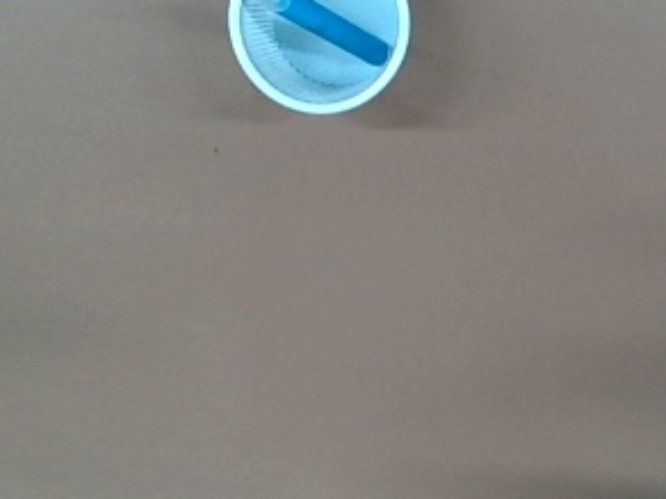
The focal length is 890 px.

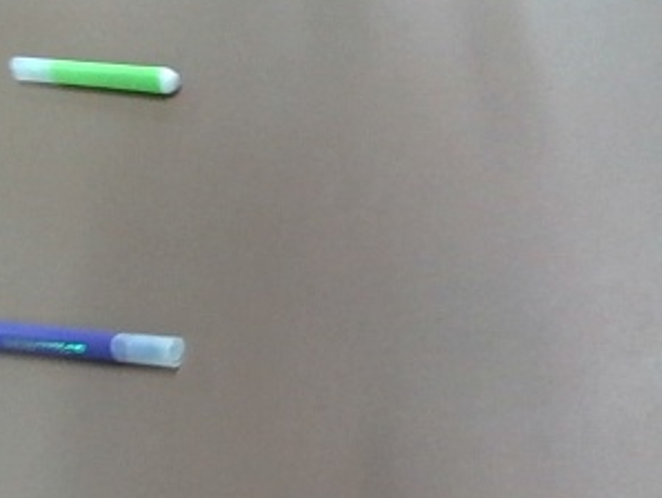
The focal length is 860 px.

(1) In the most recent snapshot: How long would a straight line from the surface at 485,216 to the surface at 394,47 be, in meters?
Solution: About 0.140m.
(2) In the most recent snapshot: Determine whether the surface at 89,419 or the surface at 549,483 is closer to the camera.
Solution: The surface at 549,483.
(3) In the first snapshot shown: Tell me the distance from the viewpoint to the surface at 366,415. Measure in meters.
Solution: About 0.604m.
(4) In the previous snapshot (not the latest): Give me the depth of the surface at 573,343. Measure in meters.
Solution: About 0.574m.
